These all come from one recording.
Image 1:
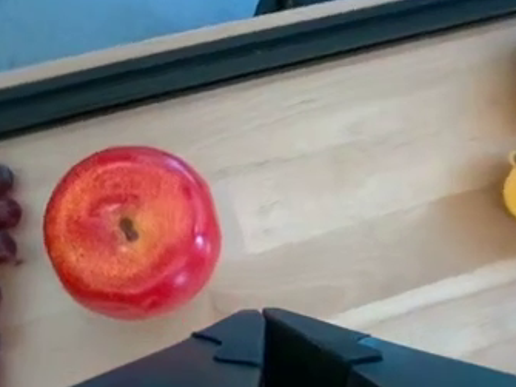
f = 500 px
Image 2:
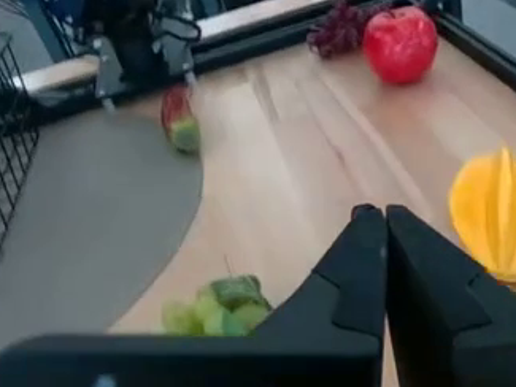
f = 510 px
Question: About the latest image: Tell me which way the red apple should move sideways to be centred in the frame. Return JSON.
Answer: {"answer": "left"}

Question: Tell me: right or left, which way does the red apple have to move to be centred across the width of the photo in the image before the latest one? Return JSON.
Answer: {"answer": "right"}

